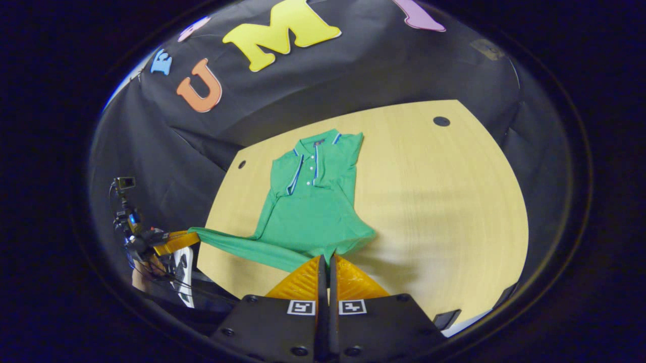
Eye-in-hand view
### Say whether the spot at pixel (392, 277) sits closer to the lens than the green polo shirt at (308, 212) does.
Yes

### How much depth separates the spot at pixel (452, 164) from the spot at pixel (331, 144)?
214 millimetres farther.

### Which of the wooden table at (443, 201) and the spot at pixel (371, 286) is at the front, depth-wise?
The nearer one is the spot at pixel (371, 286).

